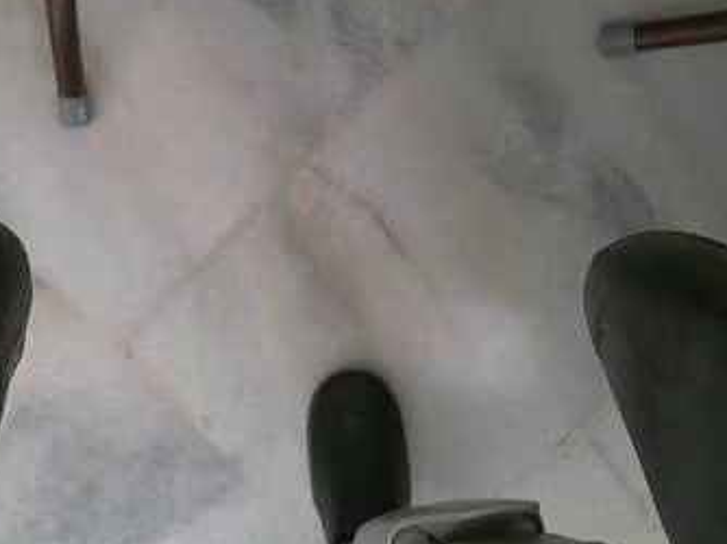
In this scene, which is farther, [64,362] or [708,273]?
[64,362]

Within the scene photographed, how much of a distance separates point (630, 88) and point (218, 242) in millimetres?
323

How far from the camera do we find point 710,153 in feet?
2.235

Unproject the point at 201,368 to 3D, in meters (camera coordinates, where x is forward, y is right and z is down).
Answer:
(0.643, -0.118, 0.070)

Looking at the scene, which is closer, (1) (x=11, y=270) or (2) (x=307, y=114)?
(1) (x=11, y=270)

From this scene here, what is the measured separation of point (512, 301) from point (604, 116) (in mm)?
152

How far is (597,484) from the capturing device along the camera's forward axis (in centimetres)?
66.8

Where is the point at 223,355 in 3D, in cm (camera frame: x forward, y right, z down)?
(64.4, -10.3, 6.1)

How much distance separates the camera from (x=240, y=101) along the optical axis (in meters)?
0.648

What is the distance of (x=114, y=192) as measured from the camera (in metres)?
0.639

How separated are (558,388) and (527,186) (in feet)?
0.483

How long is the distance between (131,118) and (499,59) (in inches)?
10.85

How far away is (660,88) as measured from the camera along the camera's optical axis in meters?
0.678

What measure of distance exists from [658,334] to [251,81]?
0.585m

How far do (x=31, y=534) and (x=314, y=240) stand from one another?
11.67 inches

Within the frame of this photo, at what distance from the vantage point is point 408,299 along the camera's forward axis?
65.7 cm

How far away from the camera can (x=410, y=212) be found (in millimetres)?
658

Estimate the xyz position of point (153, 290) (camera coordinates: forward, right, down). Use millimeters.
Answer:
(640, -154, 14)

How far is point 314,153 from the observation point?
65.2cm

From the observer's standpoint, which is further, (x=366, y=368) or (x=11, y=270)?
(x=366, y=368)

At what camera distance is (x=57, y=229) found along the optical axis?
635 mm
